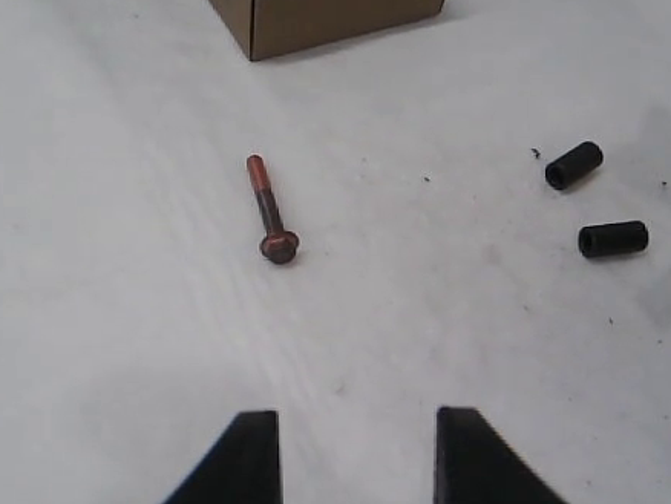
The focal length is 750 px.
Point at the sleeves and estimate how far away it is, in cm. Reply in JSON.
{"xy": [575, 166], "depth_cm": 44.5}
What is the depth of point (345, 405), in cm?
34.8
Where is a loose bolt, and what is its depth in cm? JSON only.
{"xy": [271, 209], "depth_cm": 39.9}
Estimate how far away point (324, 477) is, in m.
0.326
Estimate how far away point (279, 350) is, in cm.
35.9
